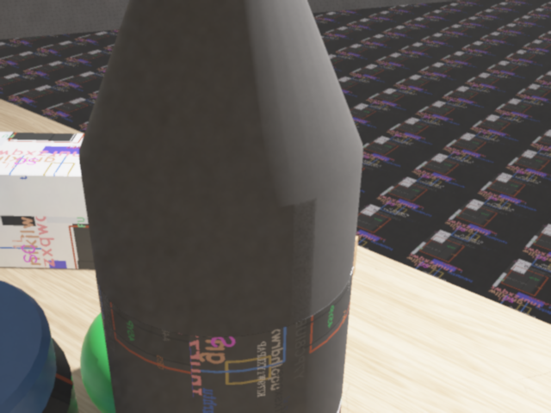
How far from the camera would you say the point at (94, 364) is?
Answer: roughly 31 cm
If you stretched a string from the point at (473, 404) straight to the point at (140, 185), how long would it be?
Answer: roughly 26 cm
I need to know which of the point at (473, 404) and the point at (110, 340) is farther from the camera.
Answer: the point at (473, 404)
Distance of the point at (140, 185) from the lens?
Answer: roughly 15 cm
